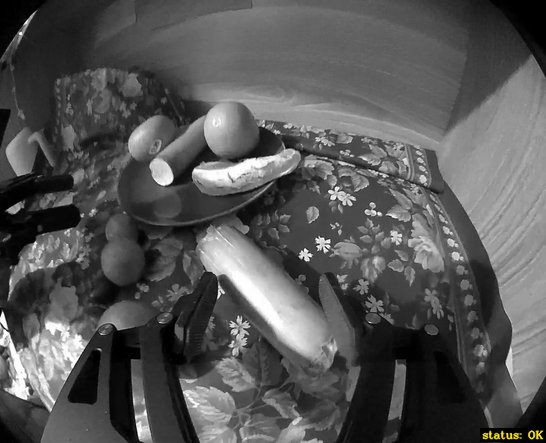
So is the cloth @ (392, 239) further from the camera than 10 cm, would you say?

Yes.

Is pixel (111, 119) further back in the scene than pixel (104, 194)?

Yes.

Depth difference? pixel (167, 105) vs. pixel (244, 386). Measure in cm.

19.7

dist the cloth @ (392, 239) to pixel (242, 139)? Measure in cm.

17.4

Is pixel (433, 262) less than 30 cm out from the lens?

Yes.

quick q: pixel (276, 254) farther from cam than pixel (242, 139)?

No.

